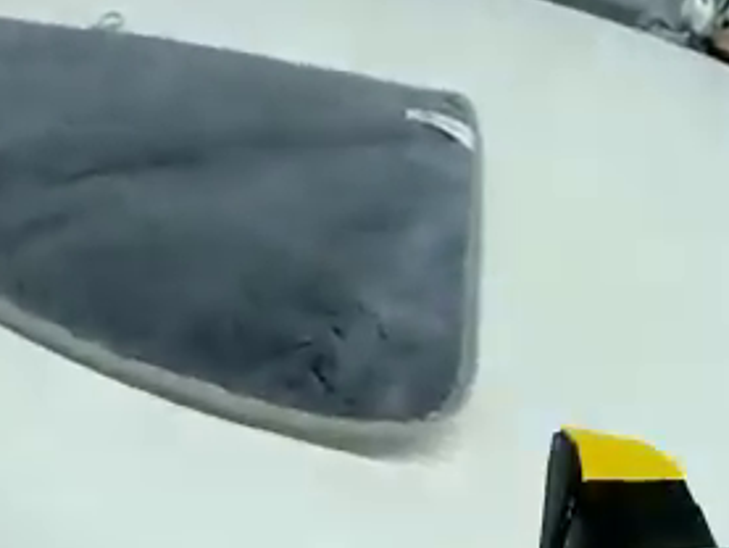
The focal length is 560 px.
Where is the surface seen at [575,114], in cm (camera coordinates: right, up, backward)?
(20.6, 13.8, -48.8)

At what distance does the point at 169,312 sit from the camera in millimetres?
211

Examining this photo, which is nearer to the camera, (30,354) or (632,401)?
(30,354)

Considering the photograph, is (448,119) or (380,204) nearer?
(380,204)

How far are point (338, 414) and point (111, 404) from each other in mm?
80

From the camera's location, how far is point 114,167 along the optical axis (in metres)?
0.278

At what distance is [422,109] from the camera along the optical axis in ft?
1.350

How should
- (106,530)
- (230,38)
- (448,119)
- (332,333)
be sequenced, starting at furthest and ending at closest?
(230,38)
(448,119)
(332,333)
(106,530)

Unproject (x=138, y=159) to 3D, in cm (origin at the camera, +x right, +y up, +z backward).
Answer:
(-12.6, 6.3, -28.8)

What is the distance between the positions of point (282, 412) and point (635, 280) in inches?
8.71

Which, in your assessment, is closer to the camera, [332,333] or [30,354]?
[30,354]

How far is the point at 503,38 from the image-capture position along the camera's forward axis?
2.151ft

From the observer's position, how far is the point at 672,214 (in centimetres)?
37.5

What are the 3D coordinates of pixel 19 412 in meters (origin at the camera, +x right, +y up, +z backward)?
(-0.116, -0.054, -0.164)

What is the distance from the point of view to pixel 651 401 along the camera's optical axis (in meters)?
0.232

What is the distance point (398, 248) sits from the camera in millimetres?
274

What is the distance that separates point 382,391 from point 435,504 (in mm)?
48

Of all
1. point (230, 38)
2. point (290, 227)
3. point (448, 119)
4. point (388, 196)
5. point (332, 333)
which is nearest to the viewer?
point (332, 333)

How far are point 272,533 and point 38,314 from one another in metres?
0.123

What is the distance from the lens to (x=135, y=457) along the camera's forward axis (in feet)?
0.549

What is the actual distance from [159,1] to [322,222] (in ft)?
1.509

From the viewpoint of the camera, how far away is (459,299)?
10.05 inches

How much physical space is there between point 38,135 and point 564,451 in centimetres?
32.2
